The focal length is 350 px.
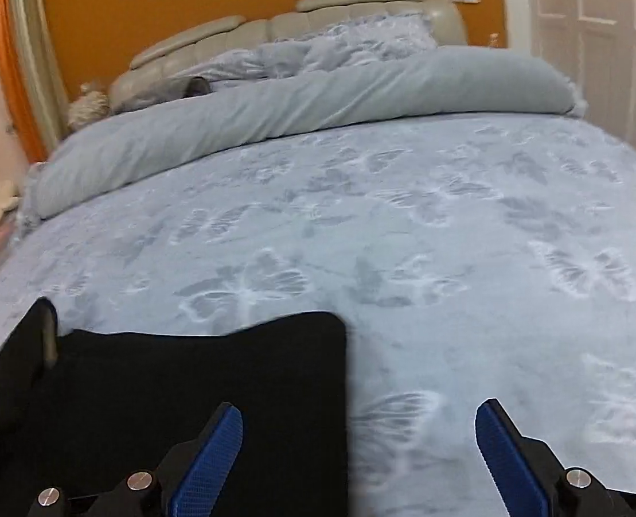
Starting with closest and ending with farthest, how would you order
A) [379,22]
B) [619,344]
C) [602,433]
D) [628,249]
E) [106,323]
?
[602,433], [619,344], [628,249], [106,323], [379,22]

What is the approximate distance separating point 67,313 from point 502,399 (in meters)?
0.555

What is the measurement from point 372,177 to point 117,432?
0.457m

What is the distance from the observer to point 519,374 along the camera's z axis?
21.0 cm

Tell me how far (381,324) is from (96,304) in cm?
39.0

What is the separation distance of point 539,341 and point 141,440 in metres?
0.311

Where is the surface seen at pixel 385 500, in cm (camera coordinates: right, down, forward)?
(3.6, 13.8, 16.7)

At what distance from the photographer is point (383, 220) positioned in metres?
0.410

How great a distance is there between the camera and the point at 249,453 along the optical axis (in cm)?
19.8

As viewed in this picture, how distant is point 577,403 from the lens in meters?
0.178

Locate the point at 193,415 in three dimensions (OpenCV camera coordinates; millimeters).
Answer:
(-93, 108, 228)

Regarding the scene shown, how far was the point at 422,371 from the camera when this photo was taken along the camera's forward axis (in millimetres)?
235

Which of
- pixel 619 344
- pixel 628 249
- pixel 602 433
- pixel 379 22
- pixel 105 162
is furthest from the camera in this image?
pixel 379 22

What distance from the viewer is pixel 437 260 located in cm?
33.1

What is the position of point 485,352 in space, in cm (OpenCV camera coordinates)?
(12.2, 6.7, 23.4)

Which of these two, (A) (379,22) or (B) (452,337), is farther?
(A) (379,22)

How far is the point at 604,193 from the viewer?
378mm

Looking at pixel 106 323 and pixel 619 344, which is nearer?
pixel 619 344

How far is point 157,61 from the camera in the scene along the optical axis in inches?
61.27

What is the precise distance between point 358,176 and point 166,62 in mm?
1619

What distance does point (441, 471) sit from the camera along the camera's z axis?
17.3 cm

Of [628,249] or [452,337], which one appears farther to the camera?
[628,249]

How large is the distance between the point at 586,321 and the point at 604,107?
5.443 ft
